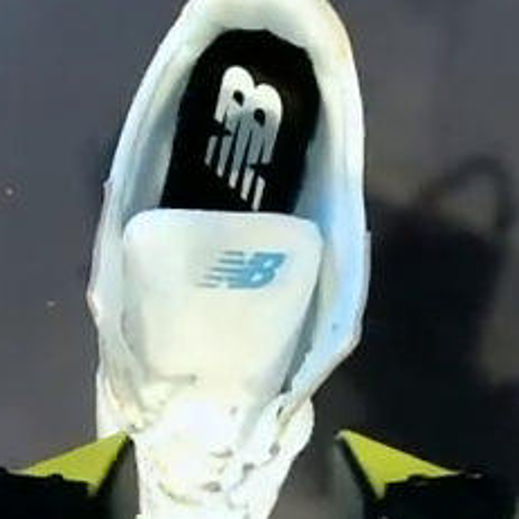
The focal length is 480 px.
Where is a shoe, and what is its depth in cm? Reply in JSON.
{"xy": [230, 250], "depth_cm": 14.8}
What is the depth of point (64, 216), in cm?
25.3
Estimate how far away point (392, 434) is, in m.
0.26
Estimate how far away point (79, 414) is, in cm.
26.5
